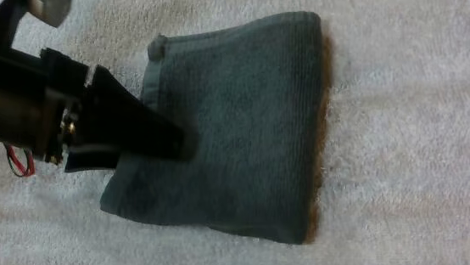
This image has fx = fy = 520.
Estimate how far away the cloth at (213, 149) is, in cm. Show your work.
Physical span ≈ 15.2 cm
Edges: (203, 224), (230, 28)
Span in the image = √((230 - 203)² + (224 - 28)²) = 198 px
Depth = focal length × physical span / span in the image = 520 × 15.2 / 198 = 39.9 cm
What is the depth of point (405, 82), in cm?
32.7
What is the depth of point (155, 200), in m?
0.398
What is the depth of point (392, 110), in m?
0.329
